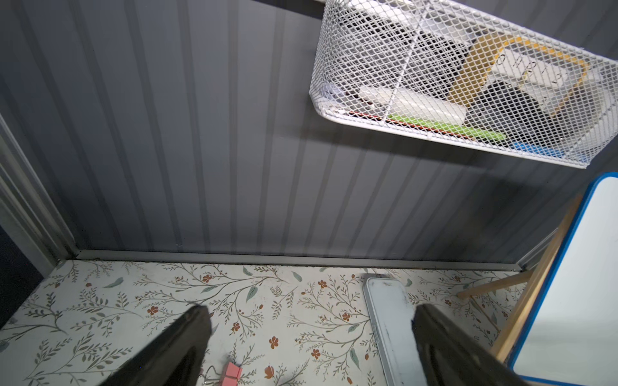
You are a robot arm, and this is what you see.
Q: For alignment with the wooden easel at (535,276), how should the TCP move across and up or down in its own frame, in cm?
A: right: 32.0 cm, down: 14.9 cm
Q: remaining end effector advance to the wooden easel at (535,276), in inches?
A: approximately 6.3 in
